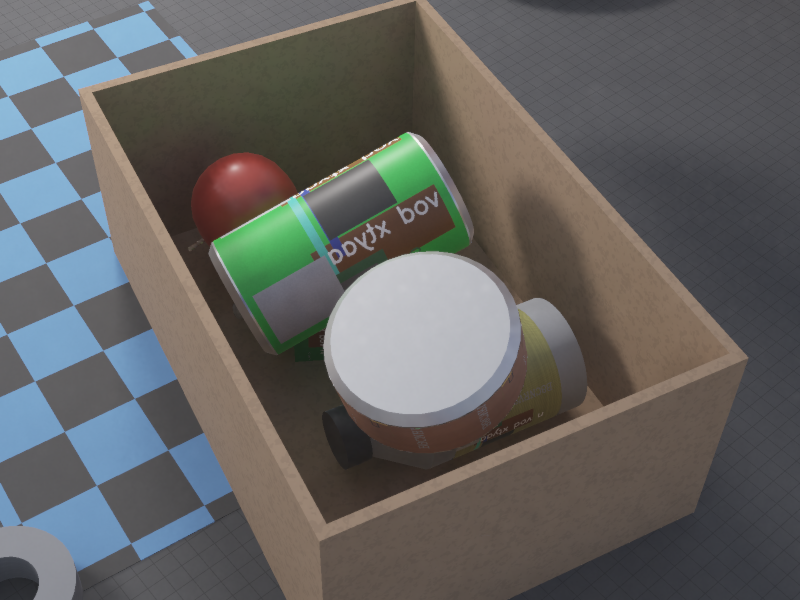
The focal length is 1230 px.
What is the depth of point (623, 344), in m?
0.608
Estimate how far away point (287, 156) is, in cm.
73.1
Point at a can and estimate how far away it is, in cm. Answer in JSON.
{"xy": [338, 239], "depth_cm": 59.5}
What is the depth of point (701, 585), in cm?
58.4
